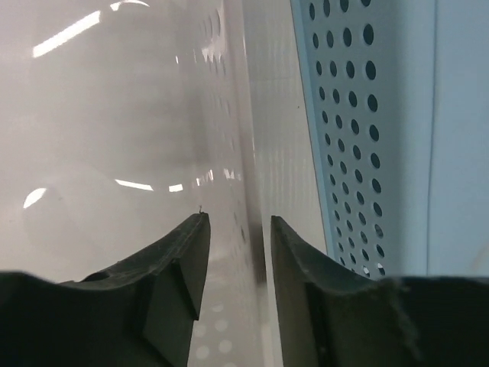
[request] Compute the depth of the white wall near x=222, y=91 in camera coordinates. Give it in inches.
[reply] The camera is separated from the white wall near x=222, y=91 by 6.9 in.
[request] Tell me if the spot at x=146, y=49 is farther away than the spot at x=299, y=167. Answer yes or no.
[reply] No
[request] Can you tell if the spot at x=4, y=246 is more than 10 in away from the camera? Answer yes or no.
[reply] No
[request] Who is nearer to the camera, the spot at x=125, y=285 or the spot at x=315, y=98?
[reply] Between the spot at x=125, y=285 and the spot at x=315, y=98, the lens is nearest to the spot at x=125, y=285.
[request] What is the depth value of the spot at x=392, y=100 in inches?
[reply] The spot at x=392, y=100 appears at a camera distance of 4.9 in.
[request] Based on this photo, what's the distance between the spot at x=146, y=49 and the white wall near x=222, y=91 in inches?
[reply] The distance from the spot at x=146, y=49 to the white wall near x=222, y=91 is 1.8 in.
[request] At what distance from the camera does the spot at x=354, y=286 appear in inches?
[reply] The depth of the spot at x=354, y=286 is 2.5 in.
[request] what's the real distance the spot at x=315, y=98 to the spot at x=125, y=285
Give it in inches.
[reply] The distance from the spot at x=315, y=98 to the spot at x=125, y=285 is 6.2 in.
